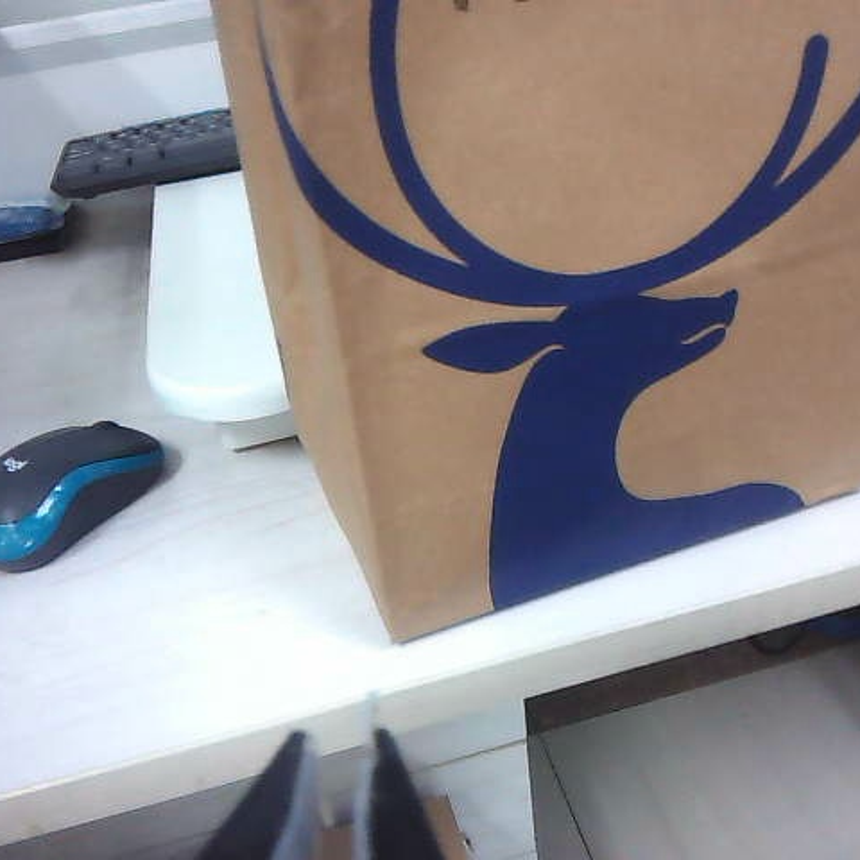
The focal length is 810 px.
**Question:** Does the end effector need a leftward or rightward shift to align with the blue-grey mouse located at <68, 479>?
**Answer:** Left, as far as I can tell.

**Question:** In the tool frame, what is the left/right and up/down move toward the brown paper bag located at <593, 249> (inches)?
**Answer:** The offset is 2.2 inches to the right and 0.5 inches up.

**Question:** Distance from the jaw tips to the brown paper bag located at <593, 249> along the approach axis (inches)?
**Answer:** About 6.5 inches, forward only.

**Question:** Compute the distance along the gripper's forward axis from the finger tips to the blue-grey mouse located at <68, 479>. In inches, please.
**Answer:** Close to 9.1 inches.

